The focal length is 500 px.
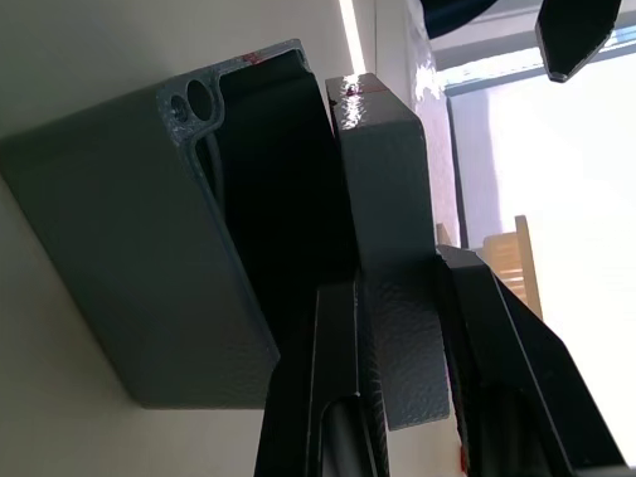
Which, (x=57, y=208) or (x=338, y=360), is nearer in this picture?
(x=338, y=360)

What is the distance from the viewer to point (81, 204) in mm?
97

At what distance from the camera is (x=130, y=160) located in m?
0.091

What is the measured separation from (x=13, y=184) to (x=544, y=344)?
0.101 meters

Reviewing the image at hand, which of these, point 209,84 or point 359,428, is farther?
point 209,84

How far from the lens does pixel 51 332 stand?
105 millimetres

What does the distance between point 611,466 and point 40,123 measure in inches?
4.83

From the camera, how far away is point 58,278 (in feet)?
0.354

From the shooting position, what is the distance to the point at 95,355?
113 mm

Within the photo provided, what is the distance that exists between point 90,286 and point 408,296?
0.067m

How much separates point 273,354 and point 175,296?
0.023 m

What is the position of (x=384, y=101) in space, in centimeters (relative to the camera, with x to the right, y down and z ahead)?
(1.4, -2.9, 10.3)

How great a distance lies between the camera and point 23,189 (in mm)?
98

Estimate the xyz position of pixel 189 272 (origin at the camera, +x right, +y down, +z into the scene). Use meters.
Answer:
(-0.025, 0.007, 0.098)

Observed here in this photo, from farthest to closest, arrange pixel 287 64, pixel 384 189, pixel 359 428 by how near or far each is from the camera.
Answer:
pixel 287 64
pixel 384 189
pixel 359 428

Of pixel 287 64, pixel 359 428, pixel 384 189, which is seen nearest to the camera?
pixel 359 428

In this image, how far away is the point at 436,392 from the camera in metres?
0.103

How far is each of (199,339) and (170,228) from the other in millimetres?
26

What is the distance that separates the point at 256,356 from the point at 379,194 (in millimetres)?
43

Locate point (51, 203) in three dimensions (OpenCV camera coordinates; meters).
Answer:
(-0.052, -0.007, 0.098)

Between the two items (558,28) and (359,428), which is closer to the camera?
(359,428)

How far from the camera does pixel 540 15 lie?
0.197 meters

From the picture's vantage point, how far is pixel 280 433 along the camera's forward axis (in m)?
0.062
